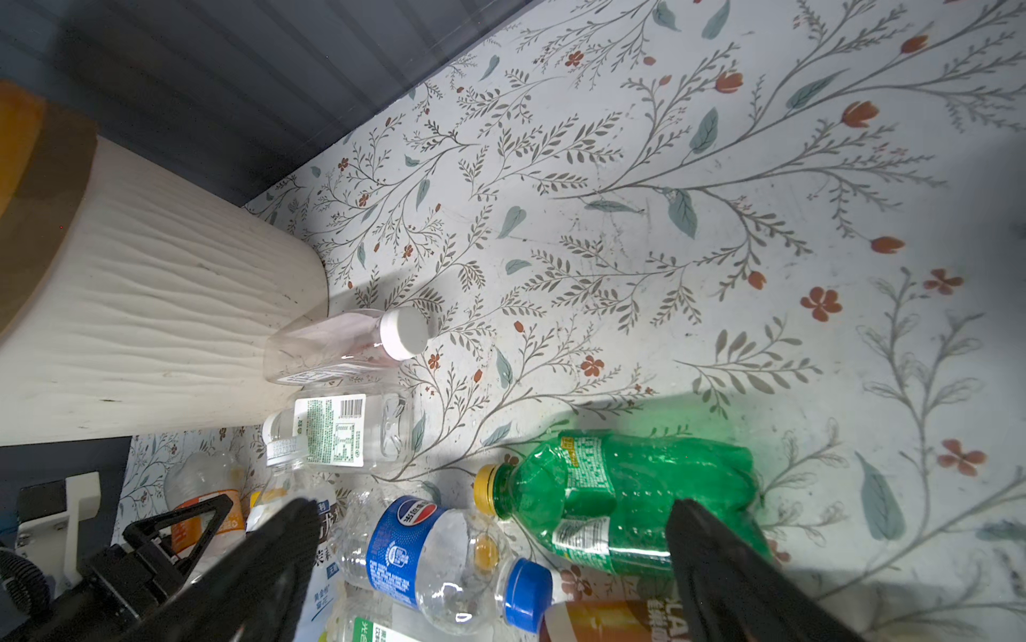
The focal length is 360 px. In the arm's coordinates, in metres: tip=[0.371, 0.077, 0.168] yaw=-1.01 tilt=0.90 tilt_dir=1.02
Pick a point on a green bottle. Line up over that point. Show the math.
Green bottle: at (638, 489)
Spot straight below the gripper: (606, 481)
Error right in the image ≈ 0.017 m
Error up in the image ≈ -0.003 m
Image right, in the arm's axes = (cos(yaw), sin(yaw)) = (cos(-1.01), sin(-1.01)) = (0.532, -0.847)
Image up, in the arm's axes = (-sin(yaw), cos(yaw)) = (0.847, 0.532)
Move = error right × image right + error up × image up = 0.017 × (0.532, -0.847) + (-0.003) × (0.847, 0.532) = (0.007, -0.016) m
New position = tip + move = (0.371, 0.077) + (0.007, -0.016) = (0.378, 0.061) m
Distance to move = √(0.007² + (-0.016)²) = 0.017 m
Already lined up (within 0.02 m)? 0.017 < 0.02, so yes
